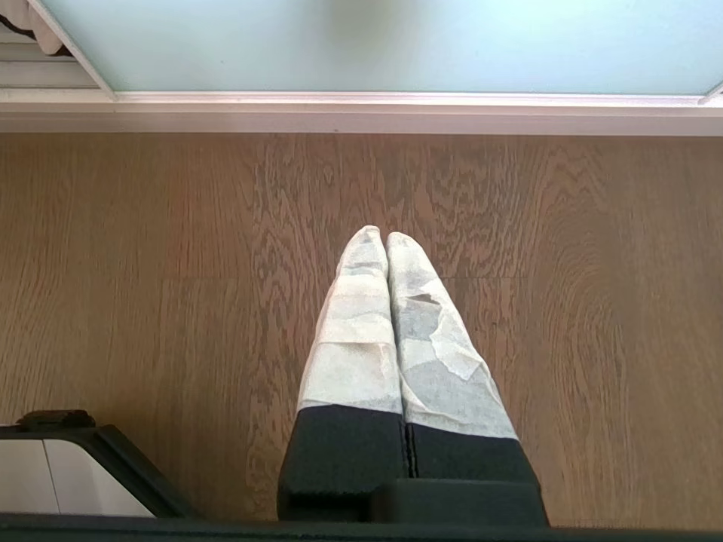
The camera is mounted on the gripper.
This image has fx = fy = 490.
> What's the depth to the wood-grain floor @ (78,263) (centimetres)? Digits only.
68.2
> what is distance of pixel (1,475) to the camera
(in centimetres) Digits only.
38.5
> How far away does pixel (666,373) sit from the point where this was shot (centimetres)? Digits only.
70.1
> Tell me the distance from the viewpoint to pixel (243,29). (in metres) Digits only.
0.537
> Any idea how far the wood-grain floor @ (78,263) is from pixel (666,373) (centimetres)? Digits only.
85.8
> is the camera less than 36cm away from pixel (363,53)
no
